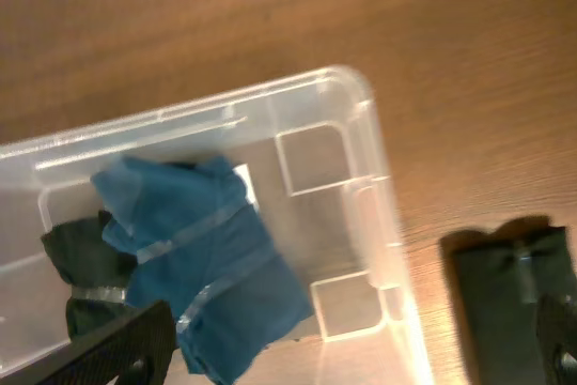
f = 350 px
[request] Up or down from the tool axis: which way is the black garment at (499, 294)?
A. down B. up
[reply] A.
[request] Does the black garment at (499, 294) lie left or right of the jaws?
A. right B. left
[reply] A.
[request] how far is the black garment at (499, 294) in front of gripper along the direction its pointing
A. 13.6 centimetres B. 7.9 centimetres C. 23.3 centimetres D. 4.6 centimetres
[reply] C.
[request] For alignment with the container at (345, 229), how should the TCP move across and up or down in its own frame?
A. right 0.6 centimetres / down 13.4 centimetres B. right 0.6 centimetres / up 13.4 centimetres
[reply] A.
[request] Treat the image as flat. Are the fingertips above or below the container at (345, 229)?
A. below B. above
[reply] A.
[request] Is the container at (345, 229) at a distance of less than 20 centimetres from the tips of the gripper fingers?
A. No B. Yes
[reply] A.
